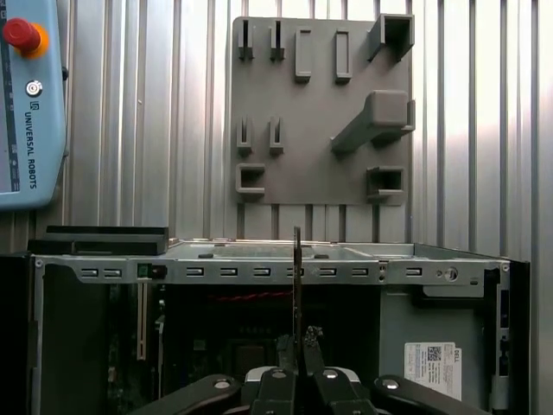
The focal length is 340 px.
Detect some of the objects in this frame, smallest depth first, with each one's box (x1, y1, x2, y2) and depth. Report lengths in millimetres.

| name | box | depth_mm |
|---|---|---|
| black plastic part | [130, 374, 241, 415] | 99 |
| black plastic part | [250, 368, 296, 415] | 100 |
| black plastic part | [371, 375, 488, 415] | 103 |
| black plastic part | [0, 254, 34, 414] | 220 |
| black plastic part | [28, 227, 168, 256] | 244 |
| black plastic part | [331, 90, 416, 154] | 259 |
| black plastic part | [238, 19, 254, 61] | 373 |
| black plastic part | [235, 163, 265, 201] | 374 |
| black plastic part | [270, 20, 285, 61] | 378 |
| black plastic part | [236, 117, 253, 157] | 380 |
| black plastic part | [366, 166, 404, 202] | 383 |
| black plastic part | [269, 117, 285, 156] | 384 |
| black plastic part | [295, 27, 312, 84] | 389 |
| black plastic part | [368, 14, 415, 61] | 389 |
| gray plastic holder plate | [230, 17, 410, 205] | 396 |

